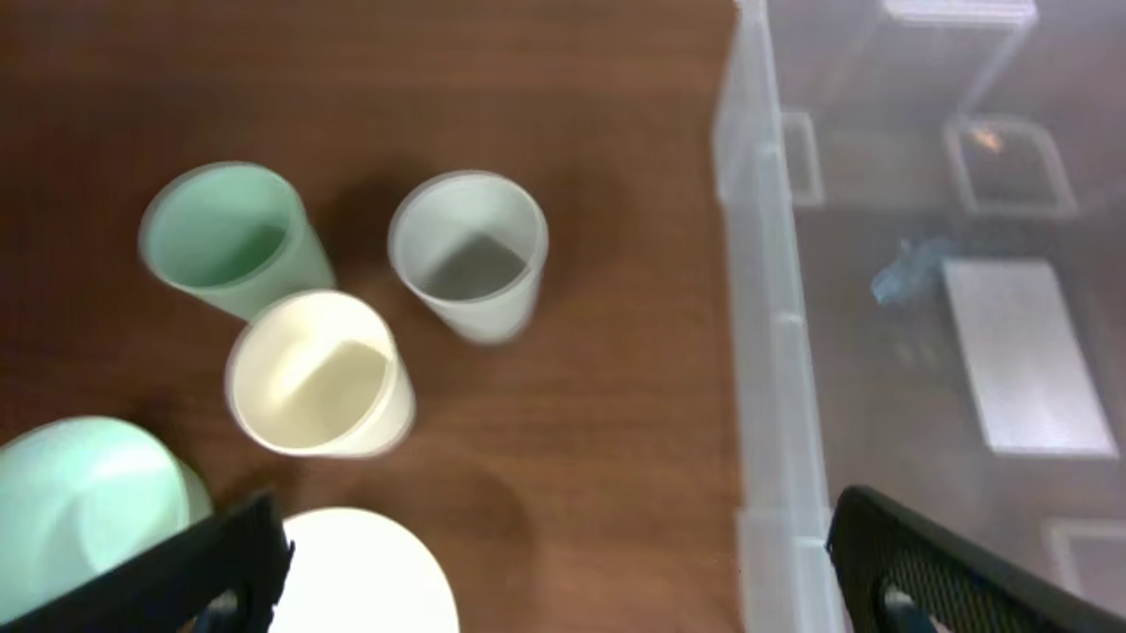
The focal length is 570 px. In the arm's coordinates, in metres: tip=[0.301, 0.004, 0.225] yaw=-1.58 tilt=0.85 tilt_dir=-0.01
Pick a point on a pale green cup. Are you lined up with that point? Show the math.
Pale green cup: at (233, 248)
Where the gripper would land if lowered straight down: (560, 546)
Error right in the image: about -0.201 m
Error up in the image: about 0.164 m
Image right, in the arm's axes = (cos(yaw), sin(yaw)) = (cos(-1.58), sin(-1.58)) = (-0.009, -1.000)
Image up, in the arm's axes = (-sin(yaw), cos(yaw)) = (1.000, -0.009)
Move = error right * image right + error up * image up = -0.201 * (-0.009, -1.000) + 0.164 * (1.000, -0.009) = (0.166, 0.200) m
Goal = tip + move = (0.301, 0.004) + (0.166, 0.200) = (0.467, 0.204) m
Distance to move = sqrt(0.166^2 + 0.200^2) = 0.260 m
Lined up (within 0.02 m)? 0.260 >= 0.02, so no
